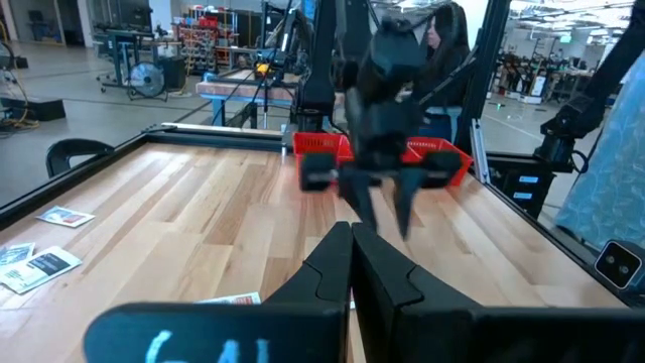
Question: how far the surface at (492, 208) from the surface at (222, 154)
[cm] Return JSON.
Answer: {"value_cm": 55.3}

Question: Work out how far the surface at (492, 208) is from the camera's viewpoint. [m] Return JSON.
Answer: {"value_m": 0.567}

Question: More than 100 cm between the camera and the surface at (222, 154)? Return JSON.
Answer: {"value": false}

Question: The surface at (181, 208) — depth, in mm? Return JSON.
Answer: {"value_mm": 488}

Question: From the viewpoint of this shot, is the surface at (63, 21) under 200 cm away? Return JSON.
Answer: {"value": false}

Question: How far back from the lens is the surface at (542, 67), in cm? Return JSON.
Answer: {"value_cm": 350.2}

